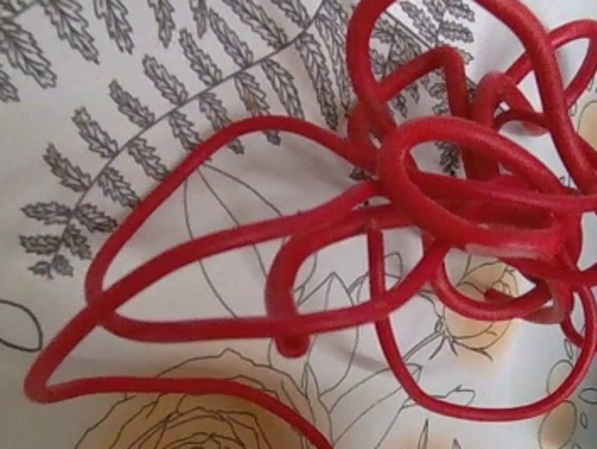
Find the depth of the spot at column 538, row 49.
The distance from the camera to the spot at column 538, row 49 is 0.079 m.

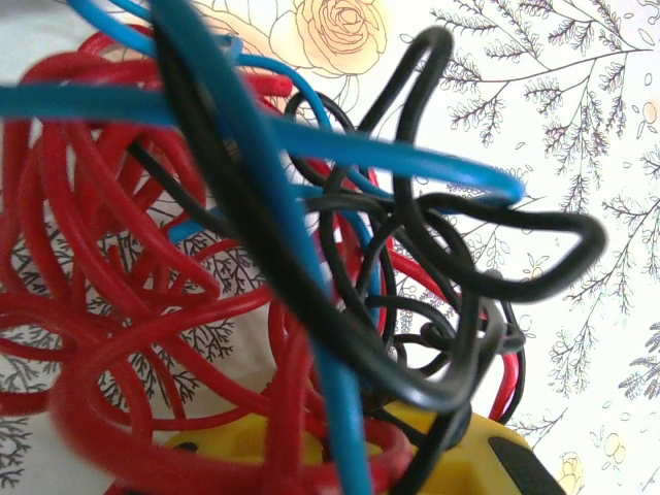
Find the depth of the spot at column 89, row 289.
The distance from the camera to the spot at column 89, row 289 is 0.077 m.

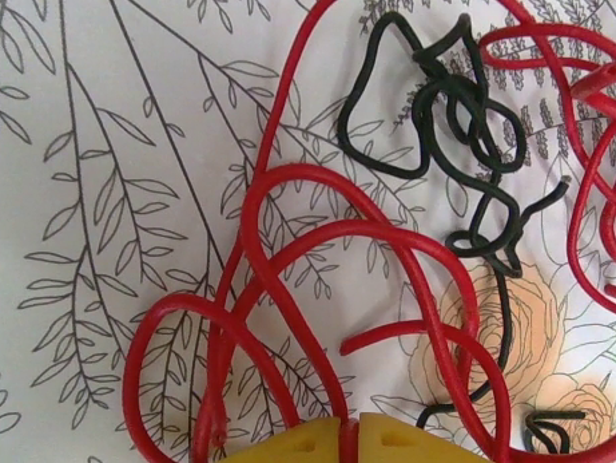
Find the depth of the spot at column 463, row 307.
The distance from the camera to the spot at column 463, row 307 is 0.111 m.

